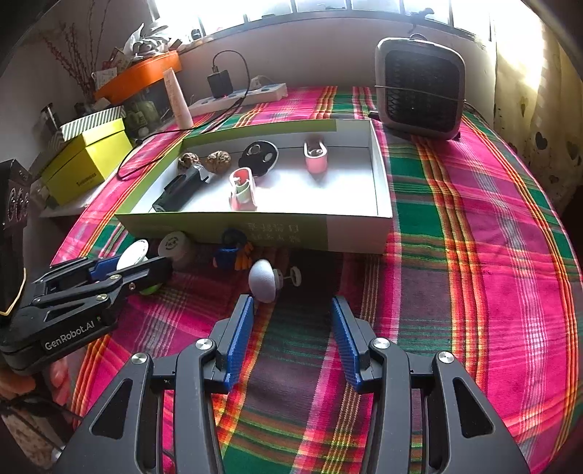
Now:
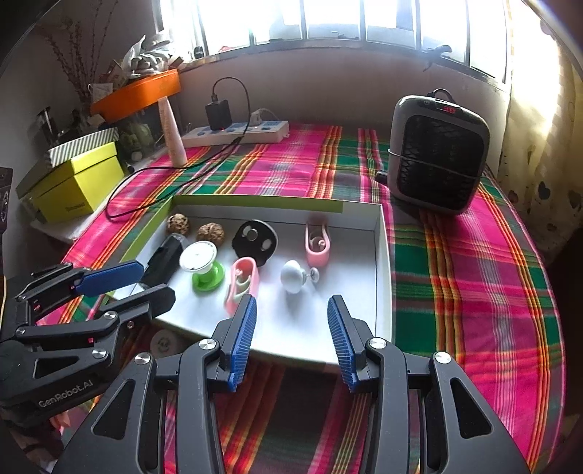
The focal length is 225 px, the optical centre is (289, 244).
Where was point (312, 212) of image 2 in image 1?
[308, 133]
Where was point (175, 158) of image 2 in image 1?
[182, 122]
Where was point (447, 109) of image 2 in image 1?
[420, 44]
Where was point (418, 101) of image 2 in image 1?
[393, 41]
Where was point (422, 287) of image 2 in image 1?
[420, 186]
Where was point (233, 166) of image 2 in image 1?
[237, 120]
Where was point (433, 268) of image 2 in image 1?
[428, 173]
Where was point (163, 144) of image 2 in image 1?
[169, 117]
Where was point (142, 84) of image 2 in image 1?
[145, 65]
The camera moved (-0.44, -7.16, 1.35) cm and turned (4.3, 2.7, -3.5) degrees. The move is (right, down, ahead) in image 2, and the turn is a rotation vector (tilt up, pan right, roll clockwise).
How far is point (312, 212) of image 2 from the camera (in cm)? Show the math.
Match in image 1: (308, 133)
Lens distortion: too large to triangulate
Depth by eye ≈ 22.0 cm
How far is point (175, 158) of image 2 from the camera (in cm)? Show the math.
Match in image 1: (182, 122)
Lens distortion: too large to triangulate
Depth by eye ≈ 37.3 cm
